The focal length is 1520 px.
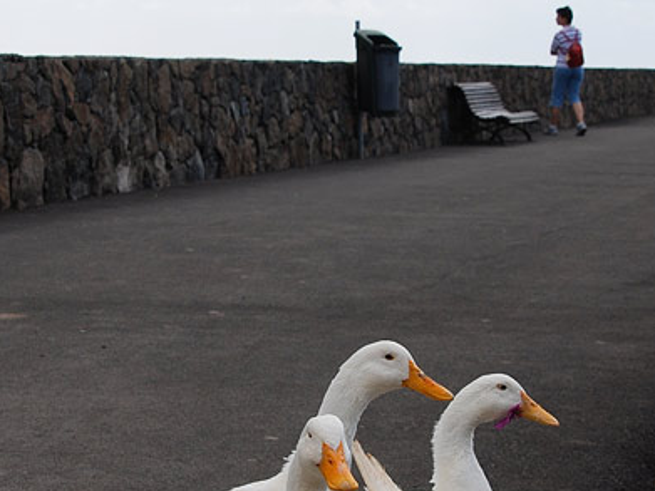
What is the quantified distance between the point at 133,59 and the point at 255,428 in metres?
9.32

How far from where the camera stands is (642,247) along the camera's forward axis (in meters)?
9.95

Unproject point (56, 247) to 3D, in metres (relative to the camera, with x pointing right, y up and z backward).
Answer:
(-1.73, -0.01, -9.80)

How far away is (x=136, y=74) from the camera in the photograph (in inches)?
552

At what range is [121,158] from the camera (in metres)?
13.8

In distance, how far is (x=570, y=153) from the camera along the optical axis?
2027 centimetres

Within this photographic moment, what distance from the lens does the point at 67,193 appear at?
42.5 ft

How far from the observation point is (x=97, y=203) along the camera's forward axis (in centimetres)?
1275

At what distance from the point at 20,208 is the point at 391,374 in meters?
9.02

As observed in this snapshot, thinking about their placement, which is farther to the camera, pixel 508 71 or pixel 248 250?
pixel 508 71

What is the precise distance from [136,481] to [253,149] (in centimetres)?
1197

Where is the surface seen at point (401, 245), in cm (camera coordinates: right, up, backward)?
(49, 0, -1003)

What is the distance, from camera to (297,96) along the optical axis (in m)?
17.5

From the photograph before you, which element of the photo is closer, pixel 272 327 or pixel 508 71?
pixel 272 327

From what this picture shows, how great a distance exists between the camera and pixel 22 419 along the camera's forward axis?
525 cm

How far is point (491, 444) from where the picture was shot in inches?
195

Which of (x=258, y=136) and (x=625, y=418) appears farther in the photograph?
(x=258, y=136)

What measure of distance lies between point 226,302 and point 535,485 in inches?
136

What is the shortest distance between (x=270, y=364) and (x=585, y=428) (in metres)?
1.53

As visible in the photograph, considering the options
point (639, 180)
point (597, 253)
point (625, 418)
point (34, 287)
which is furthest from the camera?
point (639, 180)

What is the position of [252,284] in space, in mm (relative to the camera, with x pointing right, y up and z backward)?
(-410, -211, -8320)

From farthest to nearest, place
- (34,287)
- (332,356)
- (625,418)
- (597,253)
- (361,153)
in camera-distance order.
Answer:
1. (361,153)
2. (597,253)
3. (34,287)
4. (332,356)
5. (625,418)

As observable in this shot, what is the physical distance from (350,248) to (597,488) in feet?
17.8
